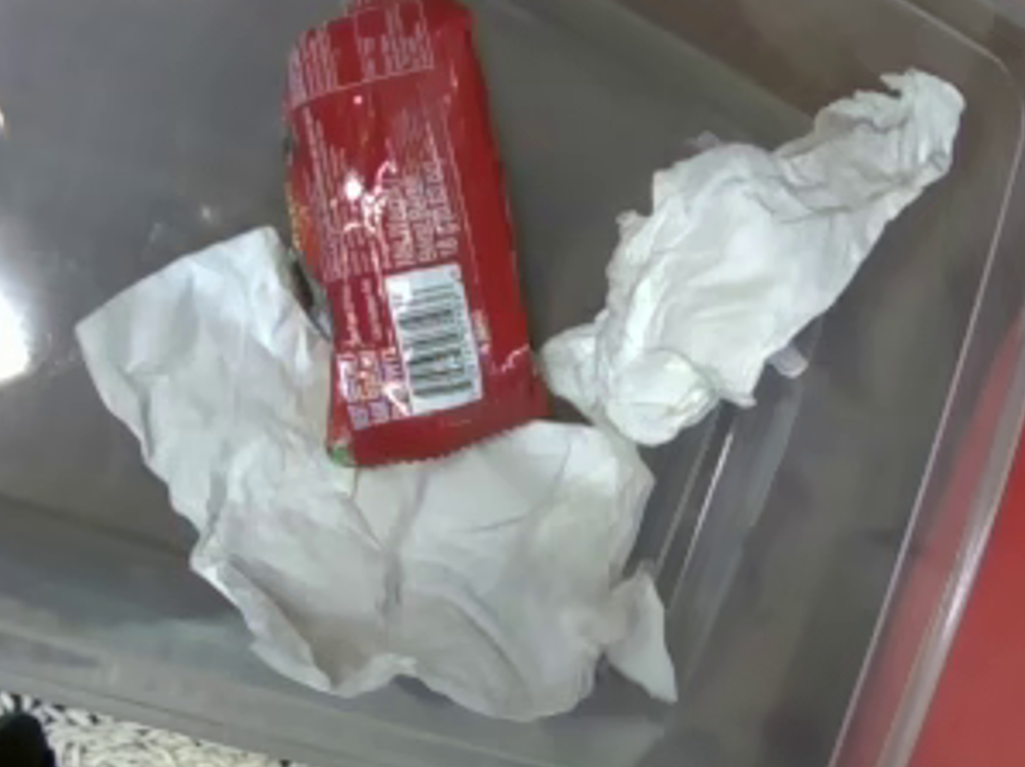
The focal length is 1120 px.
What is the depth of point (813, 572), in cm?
27.4
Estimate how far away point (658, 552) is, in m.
0.312
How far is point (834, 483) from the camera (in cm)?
28.0
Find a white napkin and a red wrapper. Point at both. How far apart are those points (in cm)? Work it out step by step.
White napkin: at (428, 569), depth ≈ 26.2 cm
Red wrapper: at (397, 208), depth ≈ 25.1 cm
Gap in the image plane ≈ 8.3 cm
Depth gap = 26.2 - 25.1 = 1.1 cm
Straight-line distance = sqrt(gap in the image plane^2 + depth gap^2) = sqrt(8.3^2 + 1.1^2) = 8.4 cm
